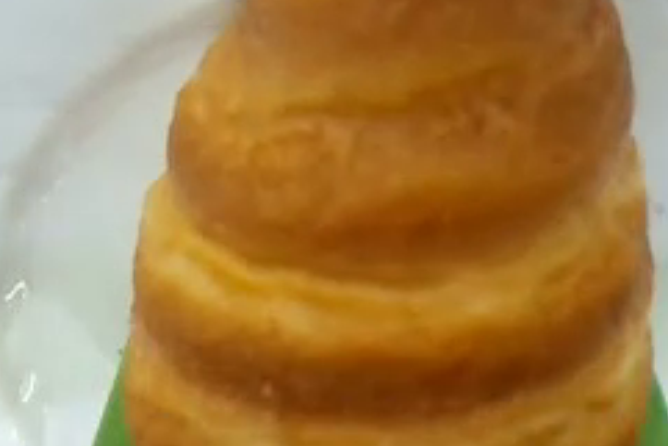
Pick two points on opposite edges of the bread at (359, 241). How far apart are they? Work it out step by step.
Actual span ≈ 5.5 cm
Opposite edges: (137, 241), (647, 241)
Span in the image = 647 - 137 = 510 px
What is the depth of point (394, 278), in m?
0.09
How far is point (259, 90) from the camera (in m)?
0.10
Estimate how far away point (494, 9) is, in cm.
8.8
